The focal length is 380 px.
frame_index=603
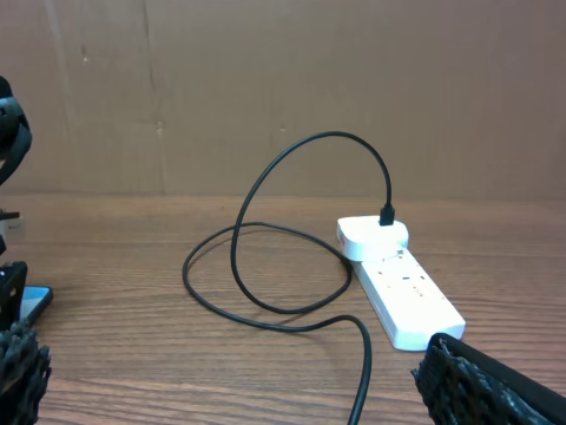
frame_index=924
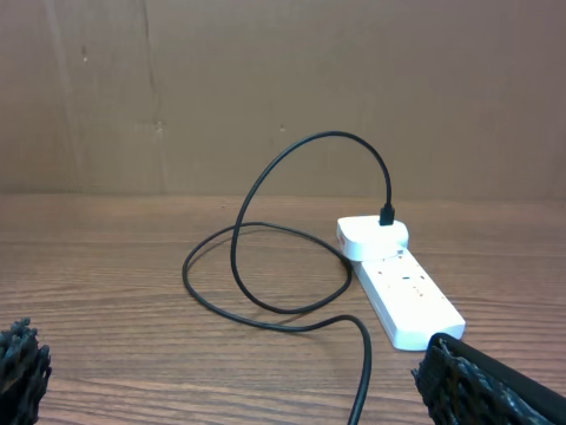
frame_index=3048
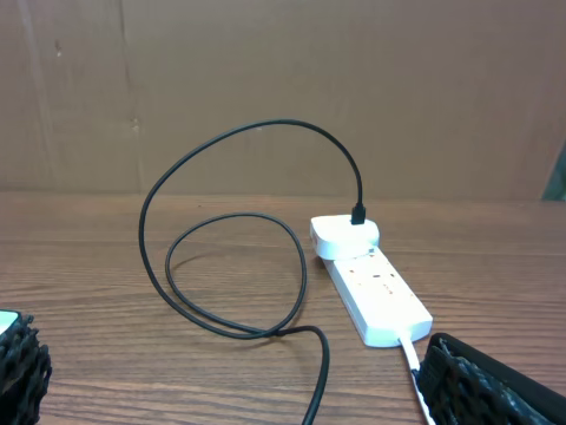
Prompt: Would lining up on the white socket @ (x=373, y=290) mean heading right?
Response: yep

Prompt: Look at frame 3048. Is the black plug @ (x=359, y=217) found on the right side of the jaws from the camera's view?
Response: yep

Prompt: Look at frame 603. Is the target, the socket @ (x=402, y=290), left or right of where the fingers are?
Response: right

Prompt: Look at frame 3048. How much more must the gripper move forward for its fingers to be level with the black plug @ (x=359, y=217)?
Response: 30.2 cm

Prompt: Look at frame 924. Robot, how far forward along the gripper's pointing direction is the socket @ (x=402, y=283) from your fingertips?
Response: 23.7 cm

